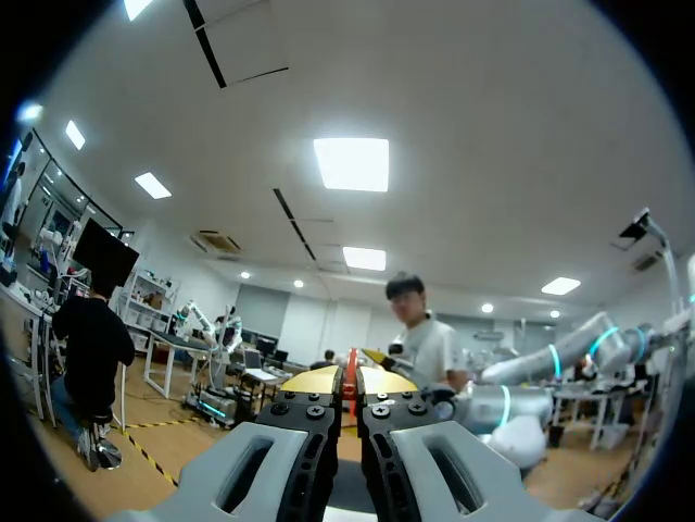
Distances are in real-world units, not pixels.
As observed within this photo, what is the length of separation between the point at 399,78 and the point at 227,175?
1957 millimetres

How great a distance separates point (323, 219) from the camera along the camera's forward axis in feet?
8.760

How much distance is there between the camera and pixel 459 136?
134.6 centimetres

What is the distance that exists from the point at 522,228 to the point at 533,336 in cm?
413.0

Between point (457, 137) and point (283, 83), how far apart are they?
4.232ft

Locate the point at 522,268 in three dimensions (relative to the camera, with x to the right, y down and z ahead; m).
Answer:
(2.599, -0.018, 2.825)

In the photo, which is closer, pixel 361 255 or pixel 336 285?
pixel 361 255

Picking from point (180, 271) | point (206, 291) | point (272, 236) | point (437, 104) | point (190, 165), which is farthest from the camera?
point (206, 291)

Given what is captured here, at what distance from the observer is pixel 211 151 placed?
68.91 inches

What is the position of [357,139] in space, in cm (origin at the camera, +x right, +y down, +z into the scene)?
(3.7, -96.0, 151.8)

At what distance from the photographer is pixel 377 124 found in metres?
1.412

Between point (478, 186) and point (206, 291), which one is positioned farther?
point (206, 291)

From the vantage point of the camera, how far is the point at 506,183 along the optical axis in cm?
160.6

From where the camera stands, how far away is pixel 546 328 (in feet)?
14.131

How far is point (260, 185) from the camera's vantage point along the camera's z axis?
2214 millimetres

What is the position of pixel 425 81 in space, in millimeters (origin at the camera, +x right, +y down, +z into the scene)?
(447, -1164, 1016)

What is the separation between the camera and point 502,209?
191.3 centimetres

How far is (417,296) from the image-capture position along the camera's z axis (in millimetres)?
1119

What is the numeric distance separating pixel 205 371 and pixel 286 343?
6.769ft

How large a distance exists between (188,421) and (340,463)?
6.976ft

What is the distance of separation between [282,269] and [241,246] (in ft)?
2.982

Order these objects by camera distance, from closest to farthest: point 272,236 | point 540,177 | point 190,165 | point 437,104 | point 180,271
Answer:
point 437,104 → point 540,177 → point 190,165 → point 272,236 → point 180,271

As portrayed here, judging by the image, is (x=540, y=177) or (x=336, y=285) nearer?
(x=540, y=177)
